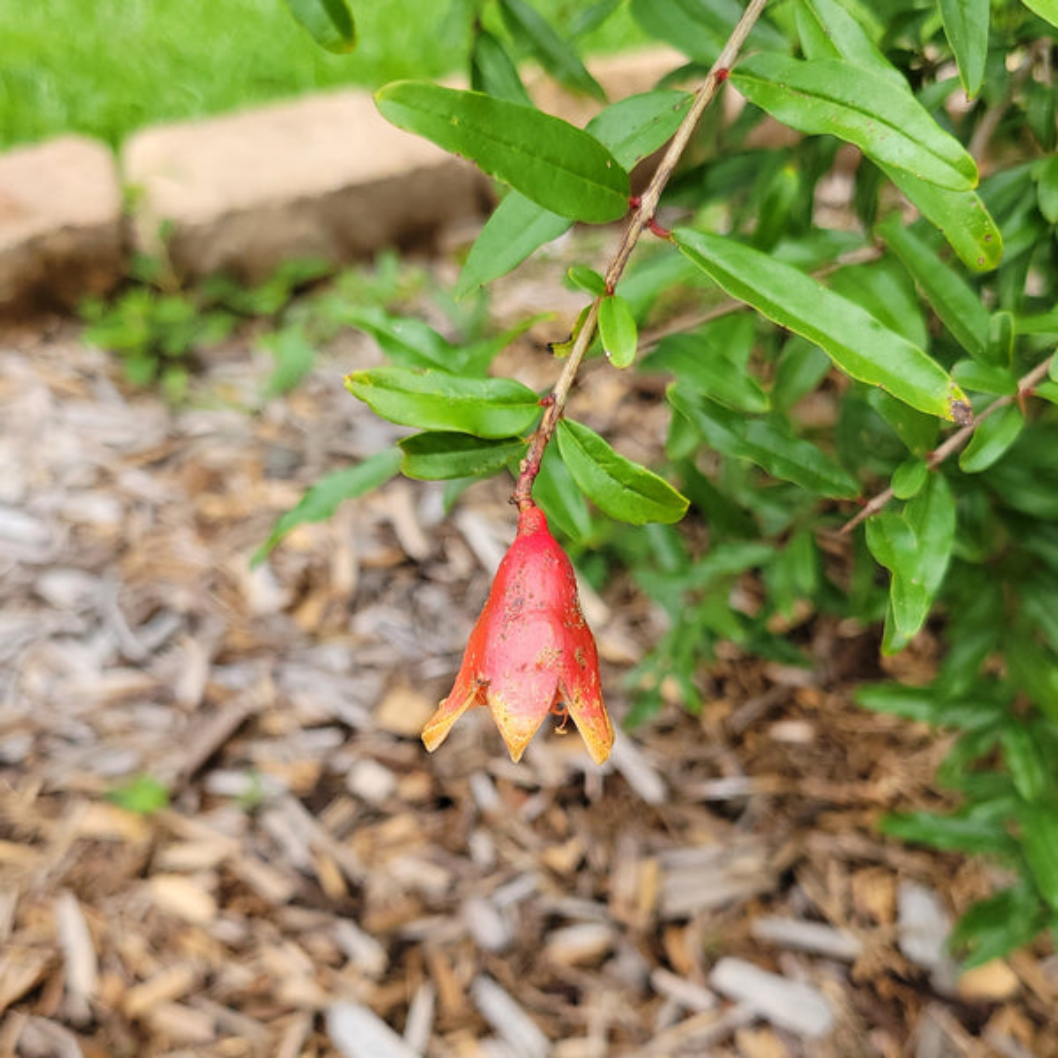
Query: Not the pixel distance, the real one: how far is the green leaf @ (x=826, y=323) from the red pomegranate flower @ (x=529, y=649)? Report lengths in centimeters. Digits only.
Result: 7.4
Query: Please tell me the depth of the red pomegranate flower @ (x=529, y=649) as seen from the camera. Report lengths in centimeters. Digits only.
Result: 27.0
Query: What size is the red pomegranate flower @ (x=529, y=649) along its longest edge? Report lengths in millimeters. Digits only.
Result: 40
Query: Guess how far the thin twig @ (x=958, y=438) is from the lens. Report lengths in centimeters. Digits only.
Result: 32.0
